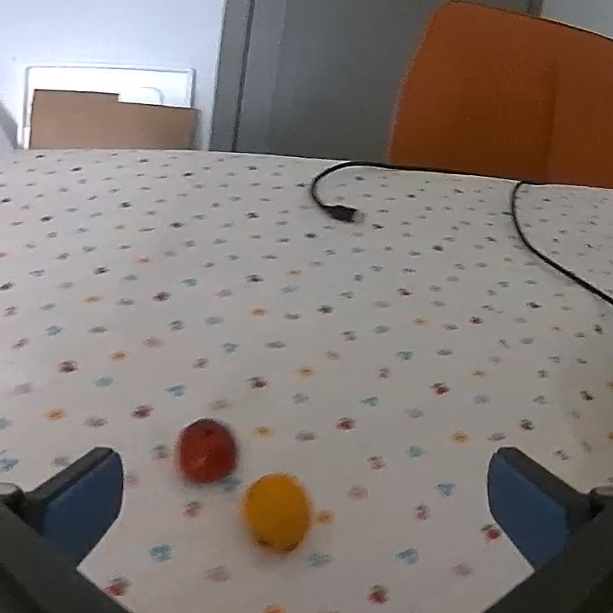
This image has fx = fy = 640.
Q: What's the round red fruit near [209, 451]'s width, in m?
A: It measures about 0.024 m.
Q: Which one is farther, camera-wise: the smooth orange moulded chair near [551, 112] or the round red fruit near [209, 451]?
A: The smooth orange moulded chair is deeper.
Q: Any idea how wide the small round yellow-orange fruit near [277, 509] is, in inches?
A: Looks like 0.9 in.
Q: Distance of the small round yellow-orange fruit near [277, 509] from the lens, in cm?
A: The small round yellow-orange fruit near [277, 509] sits about 21.3 cm away.
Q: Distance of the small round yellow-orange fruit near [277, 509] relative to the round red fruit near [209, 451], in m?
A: Roughly 0.037 m in a straight line.
